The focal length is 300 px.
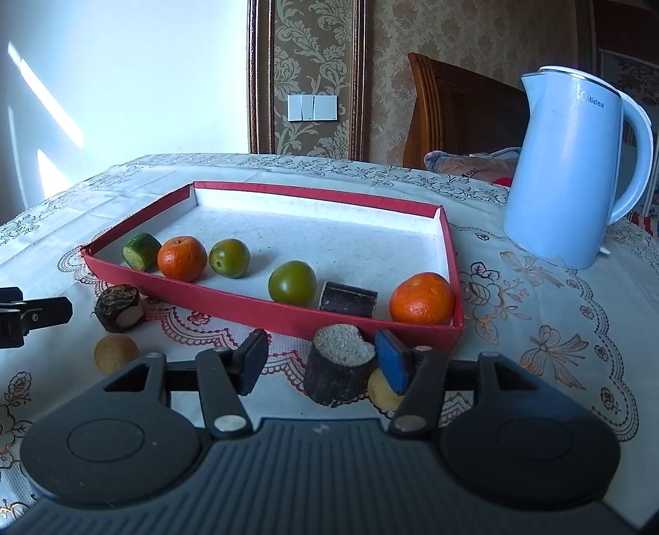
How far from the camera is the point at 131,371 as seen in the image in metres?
0.070

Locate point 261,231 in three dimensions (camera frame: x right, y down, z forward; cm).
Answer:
(-6.4, -3.1, 32.8)

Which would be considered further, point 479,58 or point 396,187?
point 479,58

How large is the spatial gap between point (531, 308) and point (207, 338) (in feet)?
0.862

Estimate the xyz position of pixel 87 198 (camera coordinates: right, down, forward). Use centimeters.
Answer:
(-45.2, -12.1, 46.2)

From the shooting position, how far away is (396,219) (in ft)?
1.078

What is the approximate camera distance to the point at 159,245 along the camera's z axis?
26.3 centimetres

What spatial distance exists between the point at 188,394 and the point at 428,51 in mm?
1413

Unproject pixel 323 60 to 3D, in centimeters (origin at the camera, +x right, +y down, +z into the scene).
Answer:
(1.0, -66.3, 86.6)

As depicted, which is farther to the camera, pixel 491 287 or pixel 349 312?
pixel 491 287

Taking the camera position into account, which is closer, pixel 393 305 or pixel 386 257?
pixel 393 305

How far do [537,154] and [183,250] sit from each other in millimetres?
390

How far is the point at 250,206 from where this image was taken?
1.221 ft

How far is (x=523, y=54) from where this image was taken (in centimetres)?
121.7

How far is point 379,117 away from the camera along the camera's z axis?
109.9cm

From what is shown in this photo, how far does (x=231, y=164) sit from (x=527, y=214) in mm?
543

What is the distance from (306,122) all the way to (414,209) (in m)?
0.769

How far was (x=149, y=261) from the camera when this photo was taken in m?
0.251

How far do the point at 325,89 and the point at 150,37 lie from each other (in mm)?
624

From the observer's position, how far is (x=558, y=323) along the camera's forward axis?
0.199 m

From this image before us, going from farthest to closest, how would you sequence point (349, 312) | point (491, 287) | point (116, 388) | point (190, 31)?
point (190, 31) > point (491, 287) > point (349, 312) > point (116, 388)

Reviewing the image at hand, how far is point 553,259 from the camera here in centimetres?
28.6

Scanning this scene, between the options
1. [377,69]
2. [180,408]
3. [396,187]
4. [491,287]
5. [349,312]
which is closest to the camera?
[180,408]
